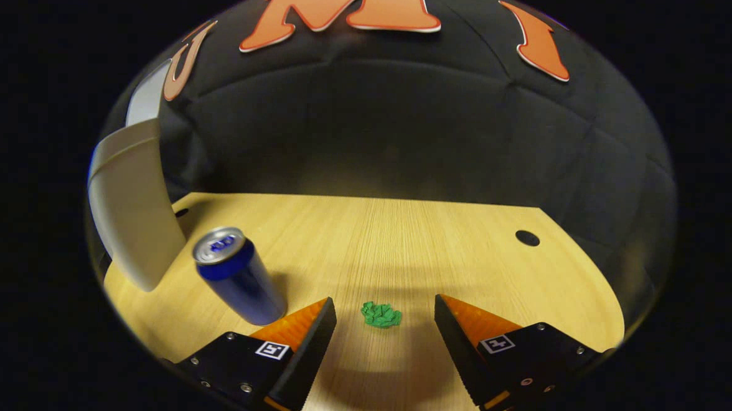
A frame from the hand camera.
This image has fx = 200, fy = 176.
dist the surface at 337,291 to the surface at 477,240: 269 mm
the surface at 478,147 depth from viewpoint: 365 mm
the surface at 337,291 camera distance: 245 mm
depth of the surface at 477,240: 329 mm
